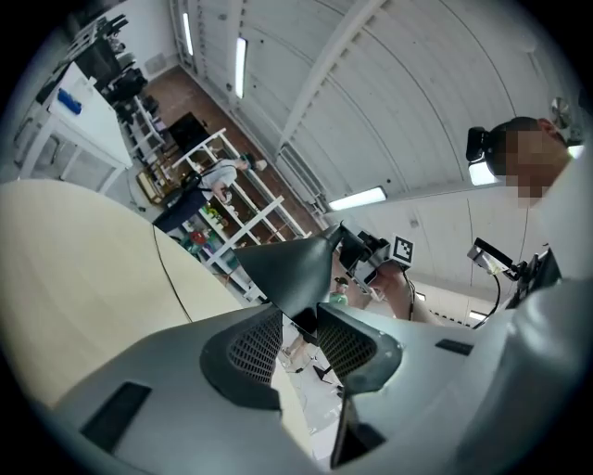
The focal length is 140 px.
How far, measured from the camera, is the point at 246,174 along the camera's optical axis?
9.759 feet

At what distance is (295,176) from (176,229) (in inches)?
105.45

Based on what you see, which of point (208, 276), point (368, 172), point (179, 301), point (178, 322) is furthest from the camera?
point (368, 172)

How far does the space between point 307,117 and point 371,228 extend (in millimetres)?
2442

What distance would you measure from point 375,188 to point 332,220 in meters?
2.193

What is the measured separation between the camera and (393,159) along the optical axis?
1.439 m

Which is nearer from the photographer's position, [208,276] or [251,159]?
[208,276]

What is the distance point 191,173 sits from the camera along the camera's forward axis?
1.365m

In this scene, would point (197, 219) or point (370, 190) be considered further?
point (197, 219)

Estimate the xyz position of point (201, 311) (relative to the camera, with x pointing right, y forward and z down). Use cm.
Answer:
(-35.2, 41.5, 27.3)

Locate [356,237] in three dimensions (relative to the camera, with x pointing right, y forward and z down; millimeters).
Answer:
(136, 313, 4)

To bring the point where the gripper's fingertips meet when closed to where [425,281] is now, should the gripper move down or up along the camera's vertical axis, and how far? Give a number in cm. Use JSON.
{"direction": "down", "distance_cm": 85.7}

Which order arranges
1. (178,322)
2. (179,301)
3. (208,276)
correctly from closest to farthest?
(178,322) < (179,301) < (208,276)

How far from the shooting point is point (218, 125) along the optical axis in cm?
280.4

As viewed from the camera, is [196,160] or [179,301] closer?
[179,301]

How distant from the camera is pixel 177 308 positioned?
324mm

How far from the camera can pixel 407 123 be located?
1.003 metres

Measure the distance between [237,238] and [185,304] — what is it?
231.9 cm

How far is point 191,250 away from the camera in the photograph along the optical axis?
5.917 feet

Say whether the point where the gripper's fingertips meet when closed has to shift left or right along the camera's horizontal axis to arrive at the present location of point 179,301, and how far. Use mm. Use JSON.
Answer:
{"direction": "left", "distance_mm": 398}

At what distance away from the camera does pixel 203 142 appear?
2231mm

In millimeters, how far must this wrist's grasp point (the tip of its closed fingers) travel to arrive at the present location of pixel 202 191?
1808

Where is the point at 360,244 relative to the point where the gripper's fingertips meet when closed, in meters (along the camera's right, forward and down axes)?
(0.137, 0.198, -0.034)

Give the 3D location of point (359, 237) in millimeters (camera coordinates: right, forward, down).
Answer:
(143, 308, 2)

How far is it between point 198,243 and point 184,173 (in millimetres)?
2016

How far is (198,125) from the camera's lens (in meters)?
2.355

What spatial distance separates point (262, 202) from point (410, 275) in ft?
12.361
